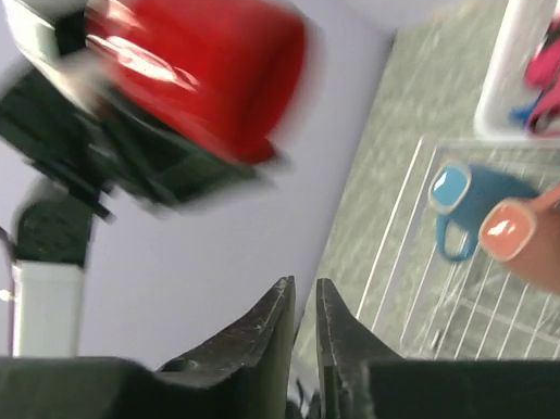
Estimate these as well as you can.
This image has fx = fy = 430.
Operator: Is the red mug at pixel <203, 51> on the gripper's line, within 4 cm? Reply YES or NO.
Robot: NO
Operator: State the lateral offset of the navy mug at pixel <467, 191> with respect to the gripper tips. (in cm) Leave out the unit. Count right as positive.
Robot: +14.6
Operator: Determine the left-right offset of the terracotta mug at pixel <532, 236> from the fingertips. (in cm) Leave out the unit. Positive means right.
Robot: +17.6
Operator: If I'm looking through this camera, how far away is the terracotta mug at pixel <532, 236> in cm? Leave out the unit.
Robot: 34.4
